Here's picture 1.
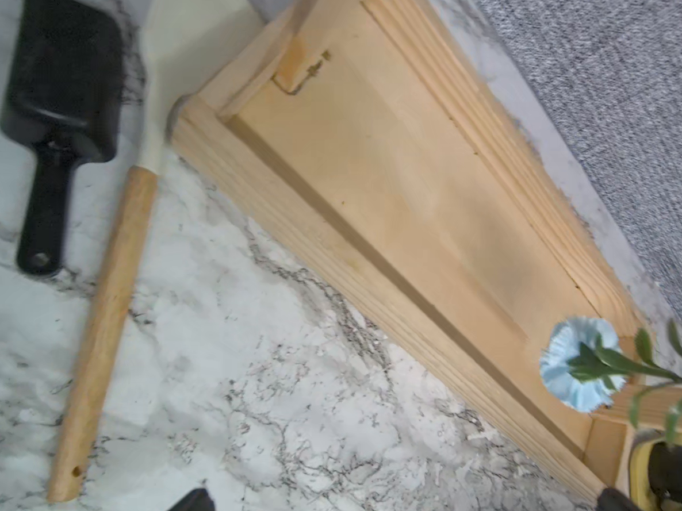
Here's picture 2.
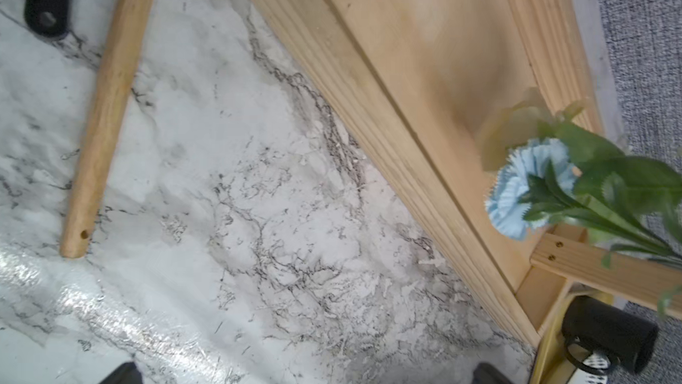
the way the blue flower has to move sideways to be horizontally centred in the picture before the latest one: left.
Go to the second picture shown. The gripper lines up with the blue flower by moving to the right.
